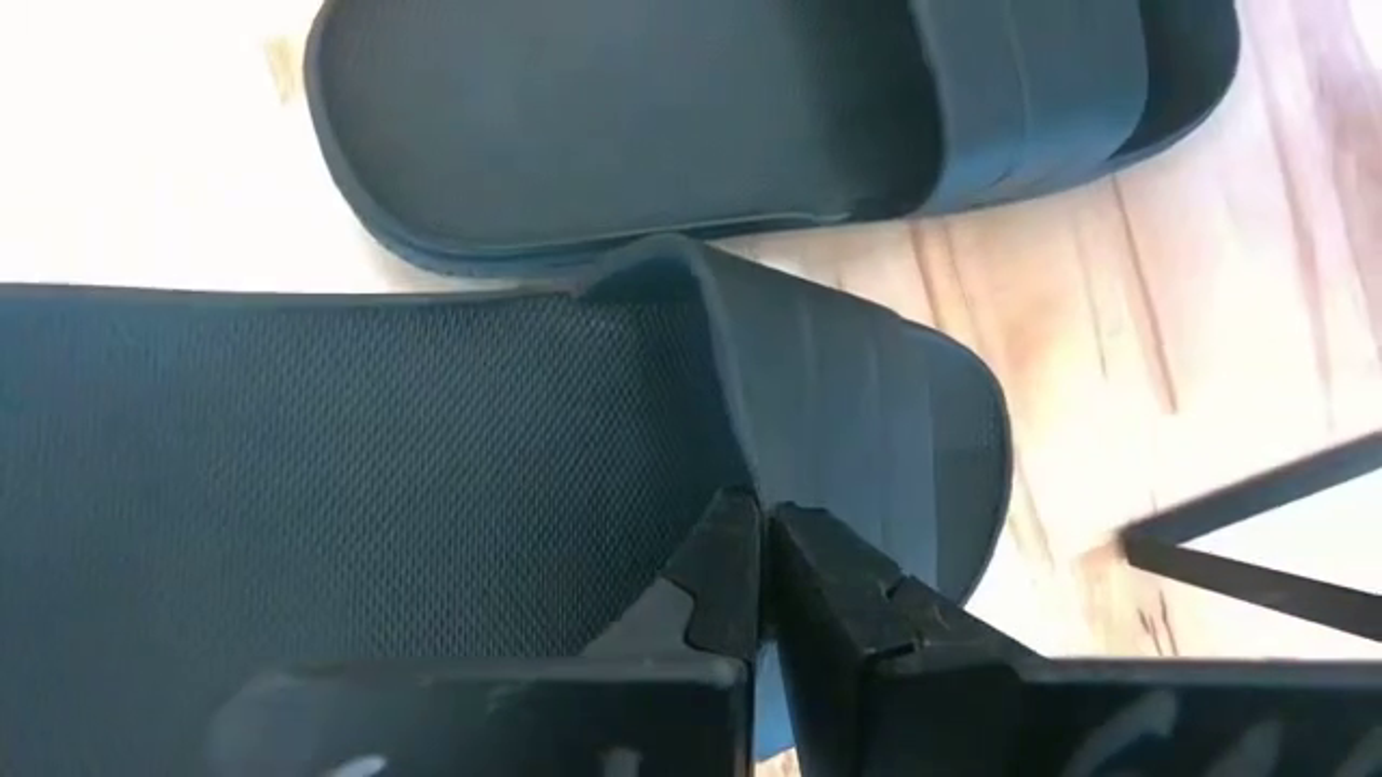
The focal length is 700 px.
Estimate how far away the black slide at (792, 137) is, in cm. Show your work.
Actual size ≈ 22.6 cm
Endpoints: (318, 137), (1180, 137)
Size in the image = 1180 - 318 = 862 px
Depth = focal length · actual size / size in the image = 700 · 22.6 / 862 = 18.4 cm
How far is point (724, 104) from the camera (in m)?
0.177
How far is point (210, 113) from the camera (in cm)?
17.4
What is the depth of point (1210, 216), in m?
0.223
